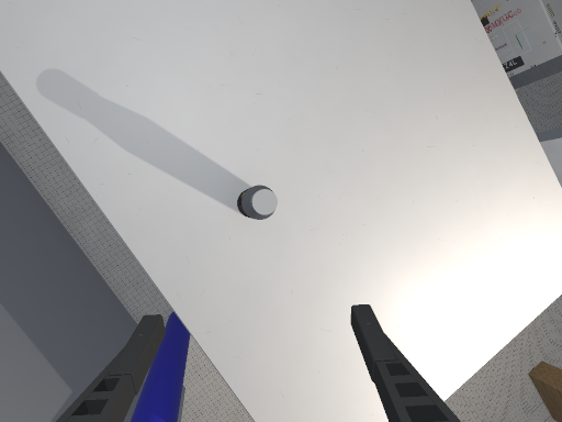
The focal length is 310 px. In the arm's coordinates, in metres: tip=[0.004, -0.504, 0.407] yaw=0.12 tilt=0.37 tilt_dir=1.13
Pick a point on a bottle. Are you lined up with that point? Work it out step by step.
Bottle: at (258, 202)
Spot straight below the gripper: (225, 243)
Gap right in the image ~ 0.035 m
Gap up in the image ~ 0.058 m
Image right, in the arm's axes = (cos(yaw), sin(yaw)) = (cos(0.12), sin(0.12)) = (0.993, 0.120)
Image up, in the arm's axes = (-sin(yaw), cos(yaw)) = (-0.120, 0.993)
Move = gap right * image right + gap up * image up = 0.035 * (0.993, 0.120) + 0.058 * (-0.120, 0.993) = (0.028, 0.062) m
Goal = tip + move = (0.004, -0.504) + (0.028, 0.062) = (0.032, -0.442) m
Length of the move = sqrt(0.028**2 + 0.062**2) = 0.068 m
Lined up (within 0.02 m)? 0.068 >= 0.02, so no
